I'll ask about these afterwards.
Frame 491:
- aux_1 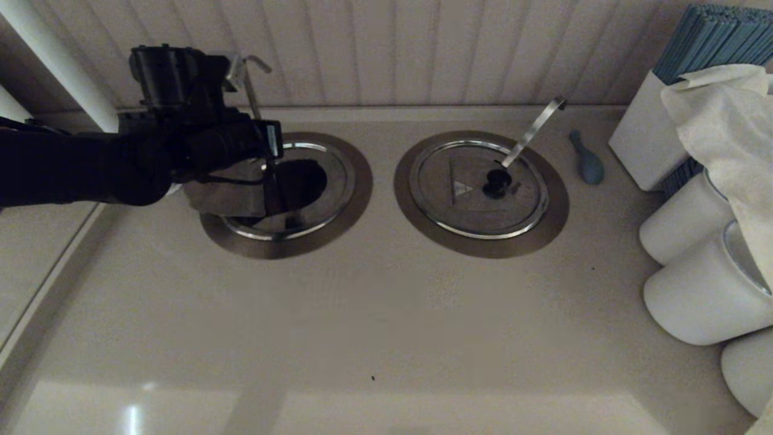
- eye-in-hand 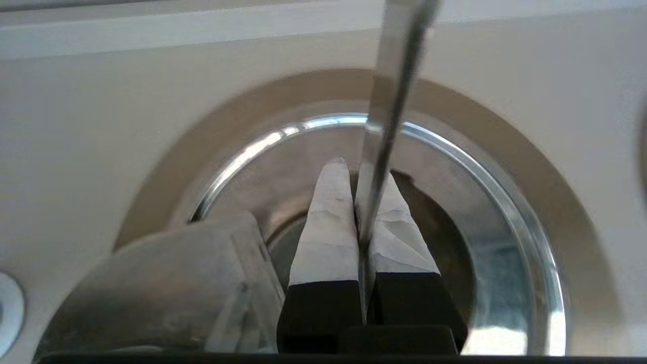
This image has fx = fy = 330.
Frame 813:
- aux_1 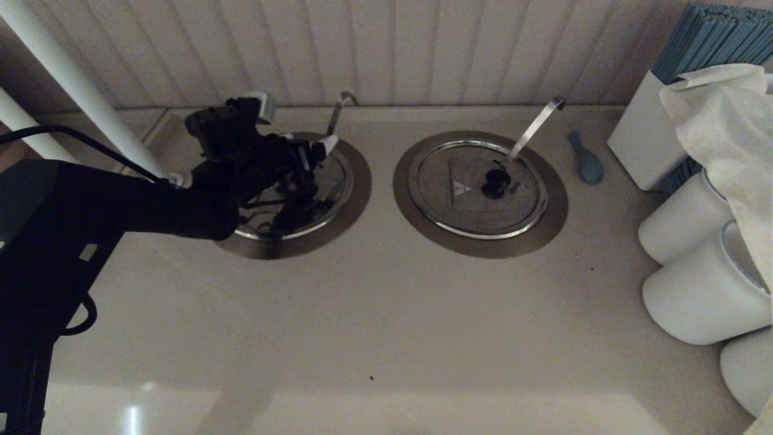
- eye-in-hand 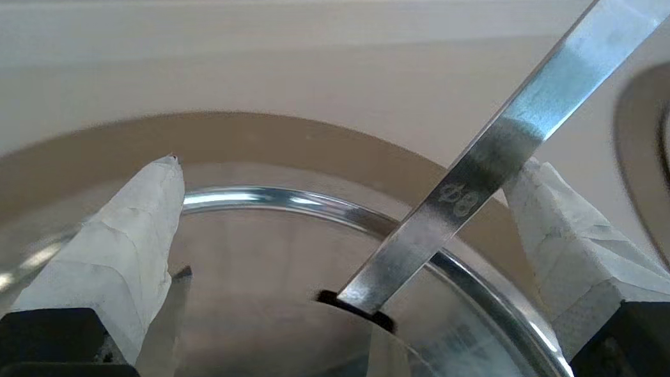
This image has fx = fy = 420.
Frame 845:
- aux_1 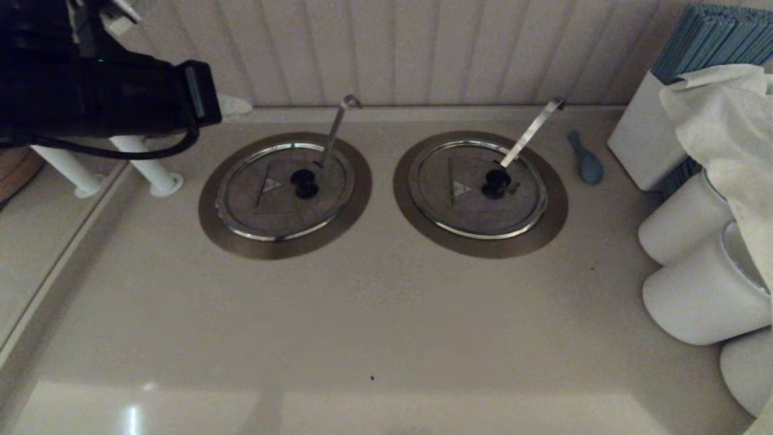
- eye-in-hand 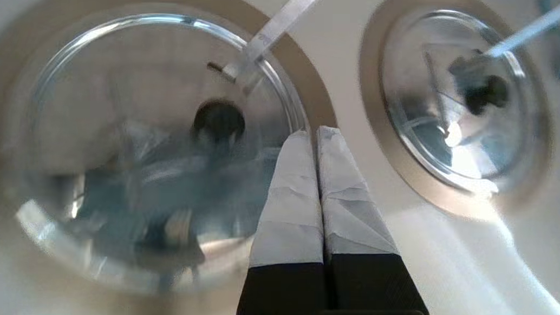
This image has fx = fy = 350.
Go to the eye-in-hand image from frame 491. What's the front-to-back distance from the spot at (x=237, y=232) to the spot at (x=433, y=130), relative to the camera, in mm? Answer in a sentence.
The range offset of the spot at (x=433, y=130) beyond the spot at (x=237, y=232) is 32 mm.

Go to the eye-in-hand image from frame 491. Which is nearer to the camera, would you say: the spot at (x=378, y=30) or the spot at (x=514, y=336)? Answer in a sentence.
Of the spot at (x=378, y=30) and the spot at (x=514, y=336), nearest the camera position is the spot at (x=514, y=336).

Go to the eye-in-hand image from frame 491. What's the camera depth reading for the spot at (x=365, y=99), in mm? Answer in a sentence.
Relative to the camera, the spot at (x=365, y=99) sits at a depth of 241 mm.

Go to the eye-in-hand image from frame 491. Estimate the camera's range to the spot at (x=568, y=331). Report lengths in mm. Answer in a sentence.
In camera coordinates, the spot at (x=568, y=331) has a depth of 190 mm.

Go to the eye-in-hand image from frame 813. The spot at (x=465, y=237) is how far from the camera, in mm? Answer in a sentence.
The distance between the lens and the spot at (x=465, y=237) is 174 mm.

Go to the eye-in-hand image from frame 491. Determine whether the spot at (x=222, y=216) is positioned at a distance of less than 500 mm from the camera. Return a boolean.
true

